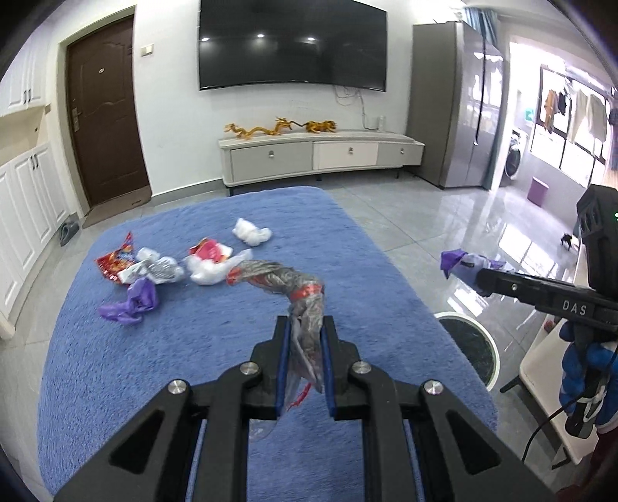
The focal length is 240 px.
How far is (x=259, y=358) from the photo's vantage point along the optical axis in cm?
8.3

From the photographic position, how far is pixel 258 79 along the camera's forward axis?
1.264 meters

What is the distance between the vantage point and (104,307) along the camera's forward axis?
0.215 metres

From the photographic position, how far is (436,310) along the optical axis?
0.837 meters

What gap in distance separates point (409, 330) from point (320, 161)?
5.252ft

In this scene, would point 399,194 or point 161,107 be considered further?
point 399,194

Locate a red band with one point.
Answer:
(305, 293)

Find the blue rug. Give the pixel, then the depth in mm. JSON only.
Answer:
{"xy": [193, 348], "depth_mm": 230}

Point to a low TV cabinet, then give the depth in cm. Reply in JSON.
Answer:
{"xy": [320, 153], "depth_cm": 159.3}

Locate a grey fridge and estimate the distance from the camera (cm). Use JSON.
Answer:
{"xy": [452, 116], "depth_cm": 146.1}

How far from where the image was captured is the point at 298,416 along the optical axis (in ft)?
0.589

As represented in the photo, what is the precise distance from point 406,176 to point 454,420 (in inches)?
94.46

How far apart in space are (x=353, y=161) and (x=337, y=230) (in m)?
1.541

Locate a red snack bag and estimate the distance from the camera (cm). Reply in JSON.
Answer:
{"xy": [115, 258], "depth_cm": 27.7}

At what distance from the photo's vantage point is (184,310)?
270 millimetres

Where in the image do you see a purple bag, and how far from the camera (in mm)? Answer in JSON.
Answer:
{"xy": [135, 300], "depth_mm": 244}

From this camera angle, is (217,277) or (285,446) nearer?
(285,446)

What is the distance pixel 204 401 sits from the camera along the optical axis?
2.44 inches

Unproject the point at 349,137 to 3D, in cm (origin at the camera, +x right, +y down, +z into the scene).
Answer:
(32.8, -91.6, 159.2)

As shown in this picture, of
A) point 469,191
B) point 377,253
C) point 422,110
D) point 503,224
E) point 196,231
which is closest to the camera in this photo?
point 377,253

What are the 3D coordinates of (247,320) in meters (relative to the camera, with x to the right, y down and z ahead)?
(-0.068, 0.070, 0.264)

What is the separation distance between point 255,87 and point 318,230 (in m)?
1.545

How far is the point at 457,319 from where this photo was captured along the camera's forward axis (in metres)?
0.500
